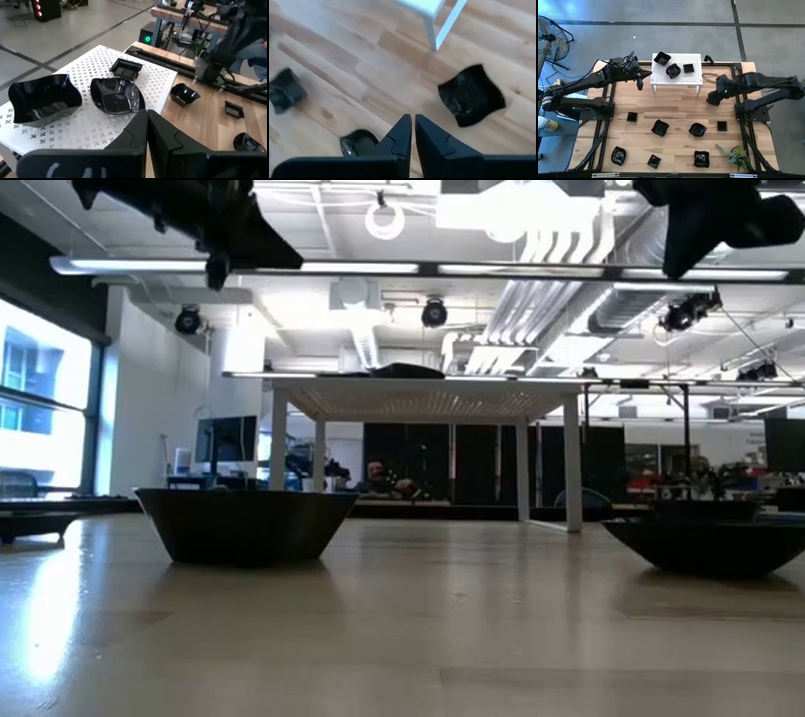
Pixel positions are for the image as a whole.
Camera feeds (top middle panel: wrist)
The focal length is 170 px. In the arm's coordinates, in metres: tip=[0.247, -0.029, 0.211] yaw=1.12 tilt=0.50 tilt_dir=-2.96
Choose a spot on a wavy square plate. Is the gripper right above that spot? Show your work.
Wavy square plate: pixel (470, 95)
Spot straight below the gripper: (439, 105)
Gap right in the image ~ 0.054 m
Gap up in the image ~ 0.019 m
Image right, in the arm's axes = (cos(yaw), sin(yaw)) = (cos(1.12), sin(1.12)) = (0.436, 0.900)
Image up, in the arm's axes = (-sin(yaw), cos(yaw)) = (-0.900, 0.436)
Move = gap right * image right + gap up * image up = 0.054 * (0.436, 0.900) + 0.019 * (-0.900, 0.436) = (0.006, 0.057) m
Goal = tip + move = (0.247, -0.029) + (0.006, 0.057) = (0.253, 0.028) m
Distance to move = sqrt(0.006**2 + 0.057**2) = 0.057 m
Lined up (within 0.02 m)? 0.057 >= 0.02, so no
